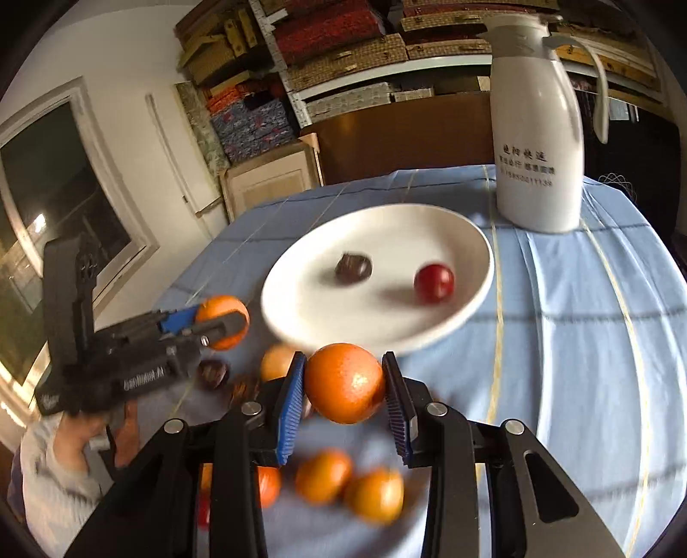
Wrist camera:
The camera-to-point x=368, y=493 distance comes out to 12.0 cm.
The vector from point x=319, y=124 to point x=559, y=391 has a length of 127.3 cm.
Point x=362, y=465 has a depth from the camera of 16.3 cm.
